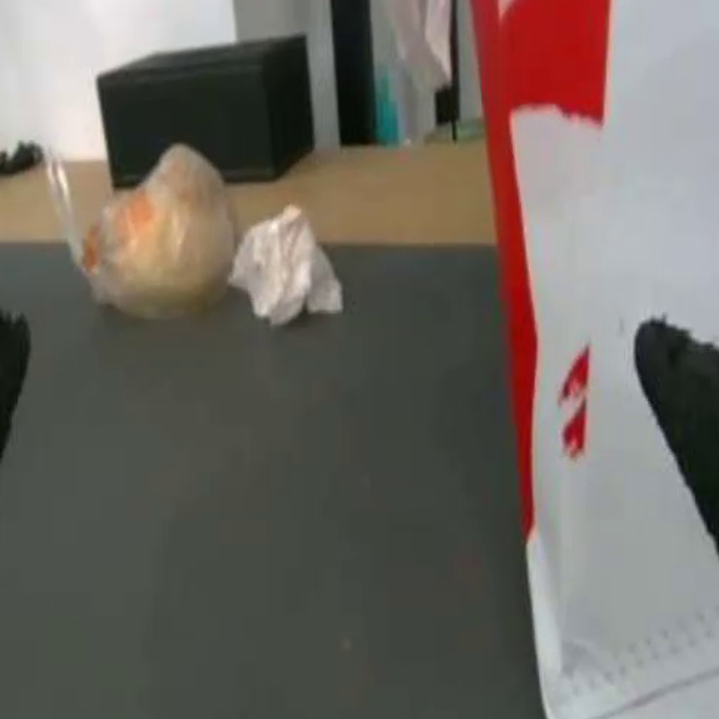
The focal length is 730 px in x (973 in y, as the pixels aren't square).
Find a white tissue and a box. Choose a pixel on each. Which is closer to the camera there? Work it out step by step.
White tissue: pixel (284, 272), depth: about 45.4 cm
Box: pixel (235, 101), depth: about 72.0 cm
Comparison: 45.4 < 72.0
Closer to the camera: white tissue
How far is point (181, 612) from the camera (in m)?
0.270
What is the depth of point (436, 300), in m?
0.451
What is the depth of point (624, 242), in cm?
16.8
